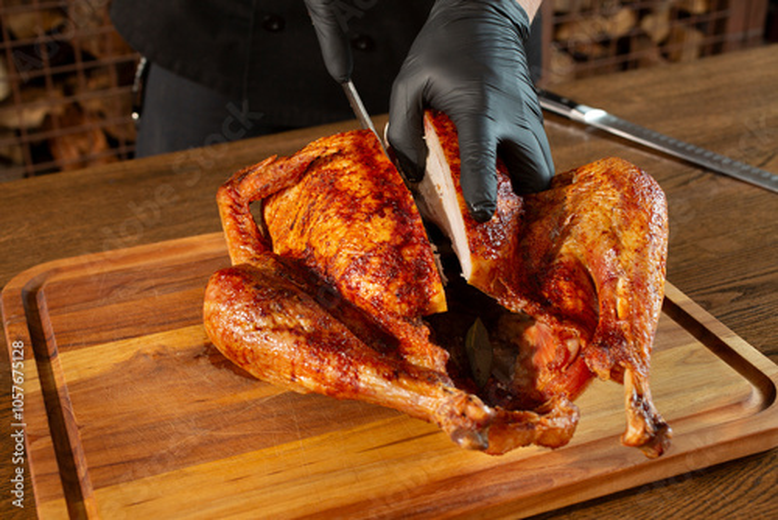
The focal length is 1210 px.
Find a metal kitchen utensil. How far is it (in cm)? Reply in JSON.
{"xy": [361, 111], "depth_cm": 103.5}
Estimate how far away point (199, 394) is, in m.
0.93
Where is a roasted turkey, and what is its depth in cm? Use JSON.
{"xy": [400, 313], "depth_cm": 90.7}
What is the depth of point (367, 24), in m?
1.30
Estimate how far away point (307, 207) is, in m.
0.98
